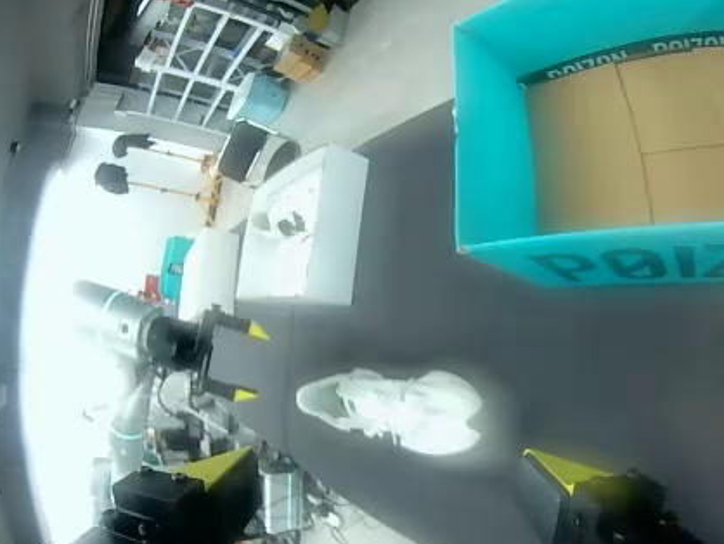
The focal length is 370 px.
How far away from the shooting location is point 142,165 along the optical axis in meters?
3.970

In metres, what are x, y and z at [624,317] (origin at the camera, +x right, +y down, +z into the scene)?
(0.260, 0.038, 0.295)

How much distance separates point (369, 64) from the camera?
2.392 m

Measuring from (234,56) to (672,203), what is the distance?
424.2cm

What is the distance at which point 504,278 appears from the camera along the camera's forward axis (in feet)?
1.386

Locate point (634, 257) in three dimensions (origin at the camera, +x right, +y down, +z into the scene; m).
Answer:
(0.204, -0.018, 0.220)

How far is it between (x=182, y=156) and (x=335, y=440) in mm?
4740

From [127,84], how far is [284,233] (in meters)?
4.983

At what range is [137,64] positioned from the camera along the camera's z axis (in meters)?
2.961

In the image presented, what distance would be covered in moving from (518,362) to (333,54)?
132.79 inches

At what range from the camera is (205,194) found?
4.460 metres

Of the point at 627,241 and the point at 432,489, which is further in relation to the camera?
the point at 432,489

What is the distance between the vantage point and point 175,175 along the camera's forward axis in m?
4.249

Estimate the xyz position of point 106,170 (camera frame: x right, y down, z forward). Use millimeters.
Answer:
(-3098, -1329, 3537)

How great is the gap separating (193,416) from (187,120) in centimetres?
373.9

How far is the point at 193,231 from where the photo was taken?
4.381 metres

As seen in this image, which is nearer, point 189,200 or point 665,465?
point 665,465

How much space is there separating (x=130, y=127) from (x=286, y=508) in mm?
4676

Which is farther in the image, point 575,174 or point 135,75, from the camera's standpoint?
point 135,75

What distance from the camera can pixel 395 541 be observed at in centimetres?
140.0

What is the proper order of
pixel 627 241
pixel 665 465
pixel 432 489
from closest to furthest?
1. pixel 627 241
2. pixel 665 465
3. pixel 432 489

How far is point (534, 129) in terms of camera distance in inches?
16.12

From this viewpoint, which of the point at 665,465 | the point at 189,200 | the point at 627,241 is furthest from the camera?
the point at 189,200
